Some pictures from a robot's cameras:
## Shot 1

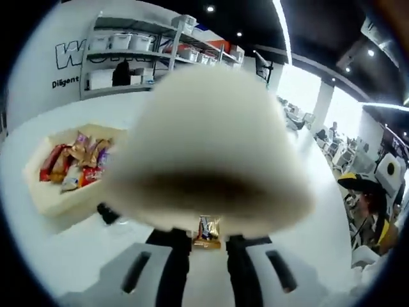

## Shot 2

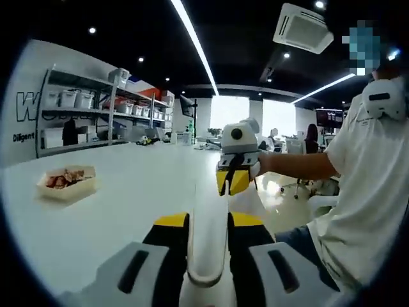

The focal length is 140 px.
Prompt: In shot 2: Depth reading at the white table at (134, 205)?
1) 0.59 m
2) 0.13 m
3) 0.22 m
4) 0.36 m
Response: 3) 0.22 m

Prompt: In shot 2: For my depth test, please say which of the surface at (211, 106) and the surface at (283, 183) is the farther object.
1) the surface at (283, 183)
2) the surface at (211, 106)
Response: 2) the surface at (211, 106)

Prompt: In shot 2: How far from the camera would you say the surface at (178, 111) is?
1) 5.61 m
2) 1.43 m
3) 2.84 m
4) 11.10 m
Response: 1) 5.61 m

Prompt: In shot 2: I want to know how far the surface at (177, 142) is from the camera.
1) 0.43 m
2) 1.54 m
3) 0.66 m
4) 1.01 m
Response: 2) 1.54 m

